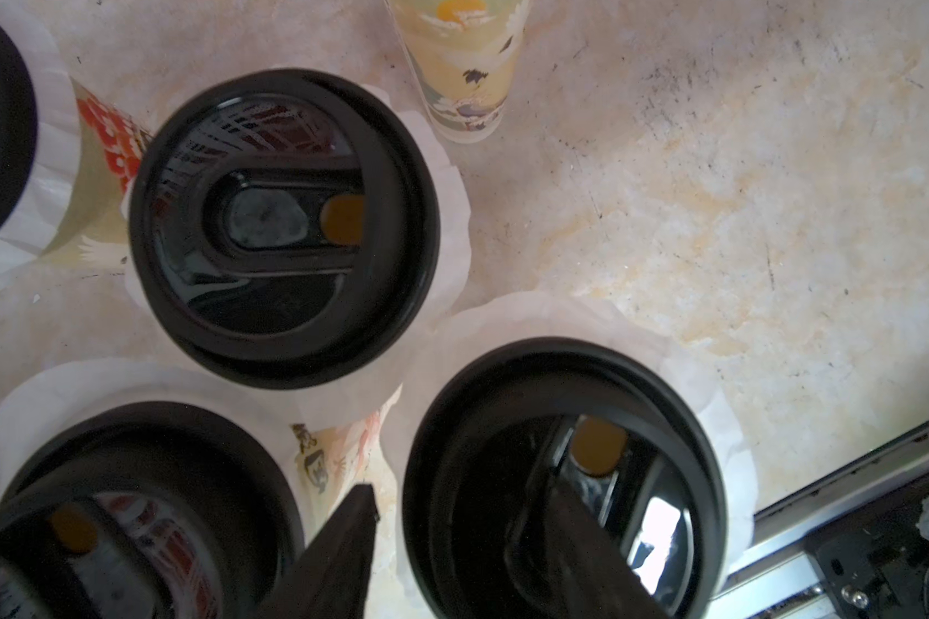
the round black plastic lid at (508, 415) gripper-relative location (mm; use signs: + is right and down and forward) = (13, -22, 7)
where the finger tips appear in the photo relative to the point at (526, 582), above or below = above
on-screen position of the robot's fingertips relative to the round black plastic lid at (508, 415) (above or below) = below
